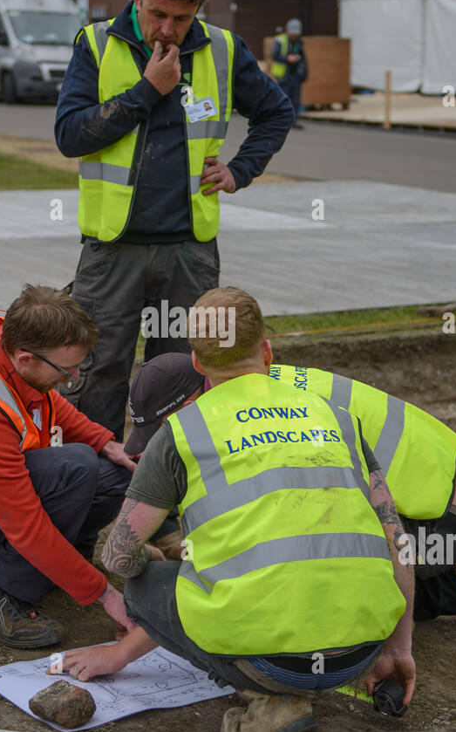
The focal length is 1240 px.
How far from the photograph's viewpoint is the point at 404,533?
371cm

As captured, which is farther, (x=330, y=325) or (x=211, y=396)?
(x=330, y=325)

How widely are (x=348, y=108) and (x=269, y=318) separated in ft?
66.6

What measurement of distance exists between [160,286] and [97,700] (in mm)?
1720

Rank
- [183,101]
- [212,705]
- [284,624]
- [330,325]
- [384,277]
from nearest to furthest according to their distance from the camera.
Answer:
[284,624] → [212,705] → [183,101] → [330,325] → [384,277]

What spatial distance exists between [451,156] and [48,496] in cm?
1549

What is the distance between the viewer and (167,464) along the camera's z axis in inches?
128

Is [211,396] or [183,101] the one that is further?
[183,101]

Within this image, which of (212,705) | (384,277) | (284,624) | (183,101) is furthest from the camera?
(384,277)

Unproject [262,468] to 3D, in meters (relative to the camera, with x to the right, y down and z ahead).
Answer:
(0.09, 0.26, 3.13)

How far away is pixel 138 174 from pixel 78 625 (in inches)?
66.4

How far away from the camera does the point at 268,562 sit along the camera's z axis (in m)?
3.11

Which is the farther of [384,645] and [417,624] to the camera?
[417,624]

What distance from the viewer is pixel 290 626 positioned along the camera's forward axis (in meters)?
3.13

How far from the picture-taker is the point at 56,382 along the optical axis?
12.7ft

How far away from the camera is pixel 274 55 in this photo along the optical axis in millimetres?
22111

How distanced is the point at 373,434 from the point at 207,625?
0.83 meters

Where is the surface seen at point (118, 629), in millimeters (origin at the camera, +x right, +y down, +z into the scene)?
(-376, 901, 4233)

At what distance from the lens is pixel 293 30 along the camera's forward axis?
21636mm

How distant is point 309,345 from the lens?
23.9 feet

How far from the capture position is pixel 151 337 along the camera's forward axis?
496 cm

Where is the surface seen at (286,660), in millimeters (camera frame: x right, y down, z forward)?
(151, 765, 3228)

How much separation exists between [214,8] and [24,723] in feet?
103
